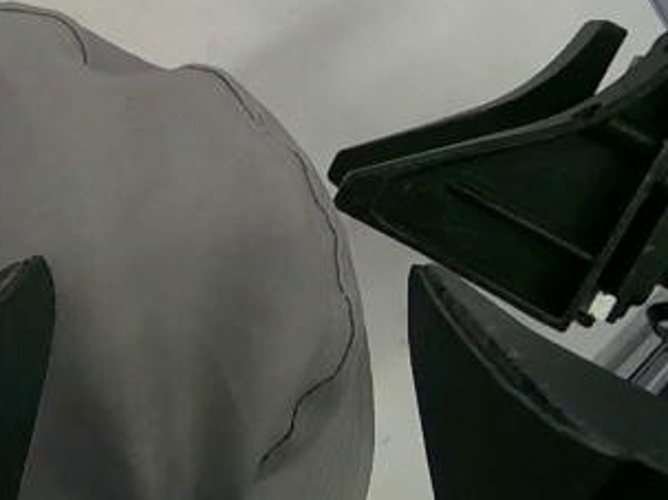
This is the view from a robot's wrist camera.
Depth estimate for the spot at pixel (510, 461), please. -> around 9.4 cm
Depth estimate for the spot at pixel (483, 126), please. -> around 32.5 cm
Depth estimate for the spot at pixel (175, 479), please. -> around 15.3 cm
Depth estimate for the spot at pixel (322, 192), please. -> around 19.2 cm
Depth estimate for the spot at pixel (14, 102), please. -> around 16.1 cm
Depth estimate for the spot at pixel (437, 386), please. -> around 13.0 cm
